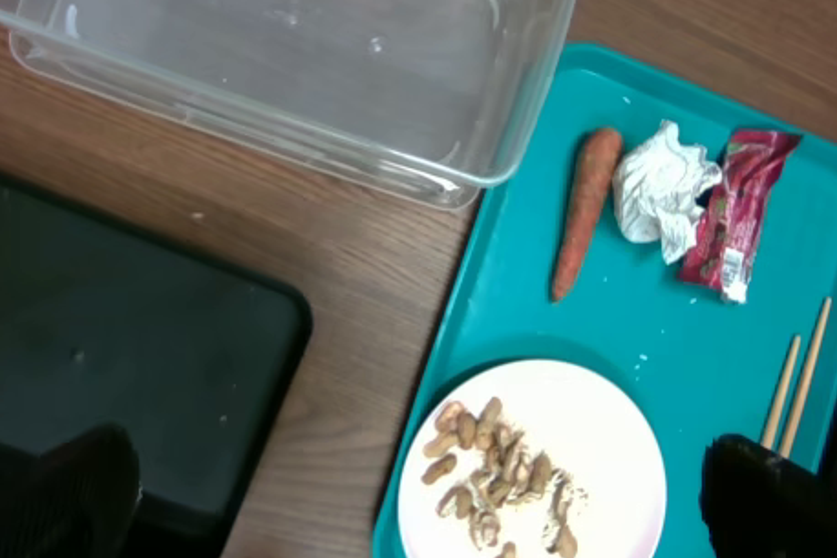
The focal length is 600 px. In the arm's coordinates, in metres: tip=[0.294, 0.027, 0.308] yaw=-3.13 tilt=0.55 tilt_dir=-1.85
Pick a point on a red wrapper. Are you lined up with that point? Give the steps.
Red wrapper: at (719, 262)
Spot straight below the gripper: (341, 326)
Gap right in the image ~ 0.264 m
Gap up in the image ~ 0.046 m
Image right, in the arm's axes = (cos(yaw), sin(yaw)) = (cos(-3.13), sin(-3.13)) = (-1.000, -0.012)
Image up, in the arm's axes = (-sin(yaw), cos(yaw)) = (0.012, -1.000)
Move = gap right * image right + gap up * image up = 0.264 * (-1.000, -0.012) + 0.046 * (0.012, -1.000) = (-0.263, -0.049) m
Goal = tip + move = (0.294, 0.027) + (-0.263, -0.049) = (0.031, -0.022) m
Length of the move = sqrt((-0.263)**2 + (-0.049)**2) = 0.268 m
Lined up (within 0.02 m)? 0.268 >= 0.02, so no
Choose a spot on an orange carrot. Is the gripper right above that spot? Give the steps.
Orange carrot: at (600, 150)
Spot straight below the gripper: (341, 326)
Gap right in the image ~ 0.173 m
Gap up in the image ~ 0.121 m
Image right, in the arm's axes = (cos(yaw), sin(yaw)) = (cos(-3.13), sin(-3.13)) = (-1.000, -0.012)
Image up, in the arm's axes = (-sin(yaw), cos(yaw)) = (0.012, -1.000)
Move = gap right * image right + gap up * image up = 0.173 * (-1.000, -0.012) + 0.121 * (0.012, -1.000) = (-0.172, -0.123) m
Goal = tip + move = (0.294, 0.027) + (-0.172, -0.123) = (0.122, -0.096) m
Length of the move = sqrt((-0.172)**2 + (-0.123)**2) = 0.211 m
Lined up (within 0.02 m)? 0.211 >= 0.02, so no
